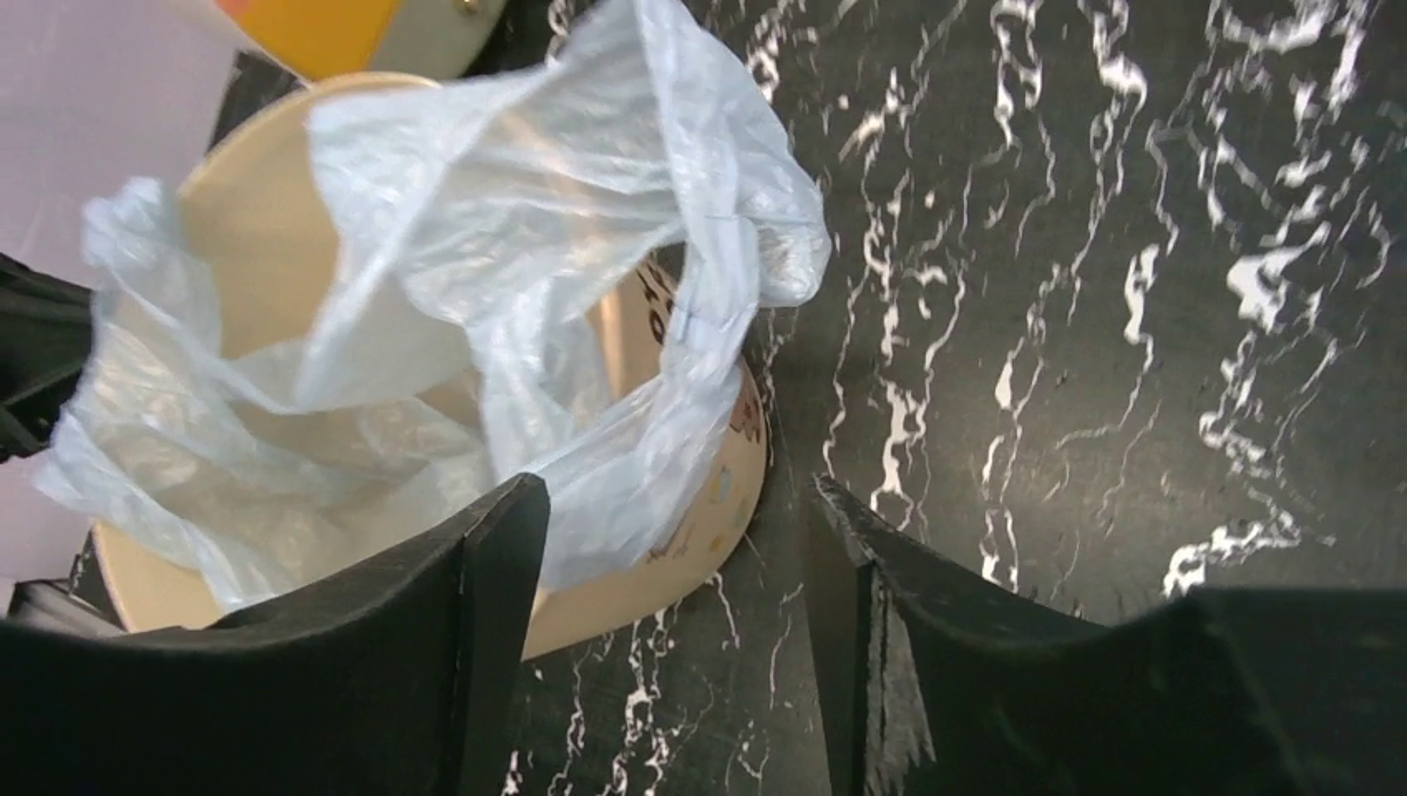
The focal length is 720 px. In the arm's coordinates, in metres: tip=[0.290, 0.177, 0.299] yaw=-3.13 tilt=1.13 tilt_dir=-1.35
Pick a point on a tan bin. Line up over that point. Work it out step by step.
Tan bin: pixel (246, 191)
Where the gripper would land: (883, 532)
Gap right in the picture ≈ -0.212 m
Gap up in the picture ≈ 0.134 m
Picture right, in the arm's axes = (cos(yaw), sin(yaw)) = (cos(-3.13), sin(-3.13)) = (-1.000, -0.012)
Picture up, in the arm's axes = (-sin(yaw), cos(yaw)) = (0.012, -1.000)
Move = gap right × picture right + gap up × picture up = -0.212 × (-1.000, -0.012) + 0.134 × (0.012, -1.000) = (0.214, -0.131) m
Target = tip + move = (0.290, 0.177) + (0.214, -0.131) = (0.504, 0.046) m
Length of the move = √(0.214² + (-0.131)²) = 0.251 m
Already lined up (within 0.02 m)? 0.251 ≥ 0.02, so no
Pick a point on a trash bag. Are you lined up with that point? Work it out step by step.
Trash bag: pixel (276, 456)
Where the gripper would land: (883, 532)
Gap right in the picture ≈ -0.246 m
Gap up in the picture ≈ 0.033 m
Picture right, in the arm's axes = (cos(yaw), sin(yaw)) = (cos(-3.13), sin(-3.13)) = (-1.000, -0.012)
Picture up, in the arm's axes = (-sin(yaw), cos(yaw)) = (0.012, -1.000)
Move = gap right × picture right + gap up × picture up = -0.246 × (-1.000, -0.012) + 0.033 × (0.012, -1.000) = (0.246, -0.030) m
Target = tip + move = (0.290, 0.177) + (0.246, -0.030) = (0.536, 0.147) m
Length of the move = √(0.246² + (-0.030)²) = 0.248 m
Lined up (within 0.02 m)? 0.248 ≥ 0.02, so no
